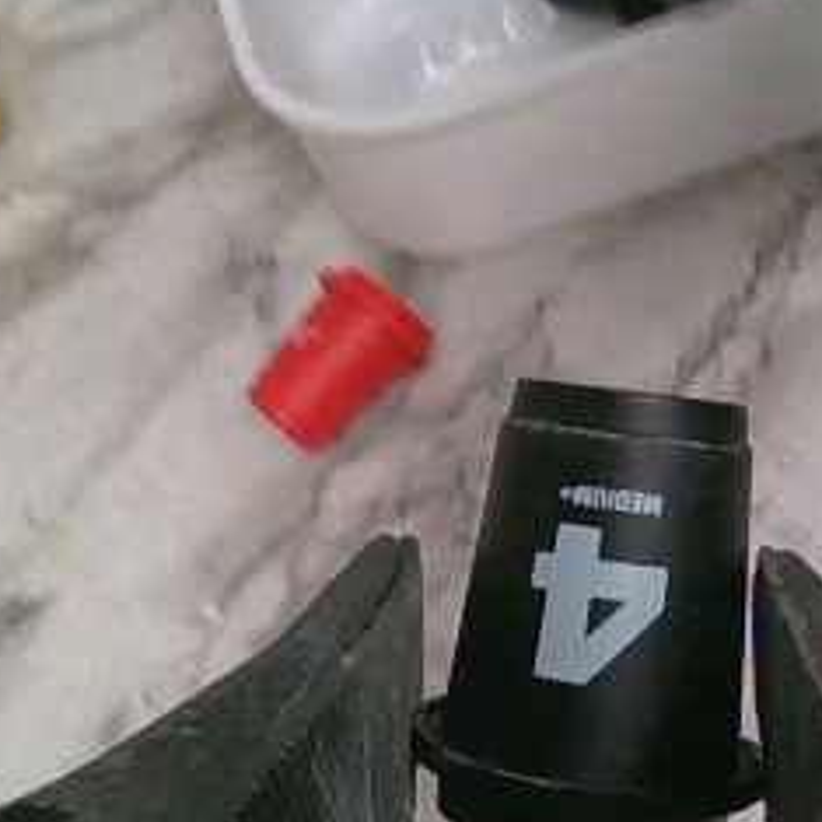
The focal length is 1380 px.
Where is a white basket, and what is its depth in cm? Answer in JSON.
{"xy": [470, 117], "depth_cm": 33.7}
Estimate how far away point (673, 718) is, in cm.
12.4
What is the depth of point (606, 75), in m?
0.342
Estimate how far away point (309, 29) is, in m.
0.452
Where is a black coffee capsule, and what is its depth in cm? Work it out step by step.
Position in the image: (582, 736)
Edges: (463, 619), (743, 619)
Span in pixels = 743 − 463 = 280 px
Physical span ≈ 2.7 cm
Distance from the camera = focal length × physical span ÷ span in pixels = 1380 × 2.7 ÷ 280 = 13.3 cm
